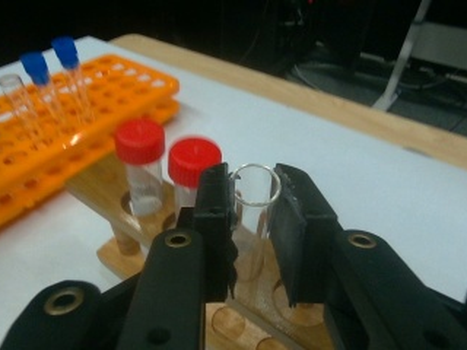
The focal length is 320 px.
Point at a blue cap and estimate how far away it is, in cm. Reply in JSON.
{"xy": [34, 63], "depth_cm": 22.8}
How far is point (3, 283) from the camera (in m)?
0.222
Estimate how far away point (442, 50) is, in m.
1.341
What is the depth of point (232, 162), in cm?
31.6
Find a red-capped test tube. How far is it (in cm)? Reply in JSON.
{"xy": [139, 134], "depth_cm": 12.9}
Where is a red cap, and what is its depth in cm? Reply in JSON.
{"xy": [196, 155], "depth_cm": 12.0}
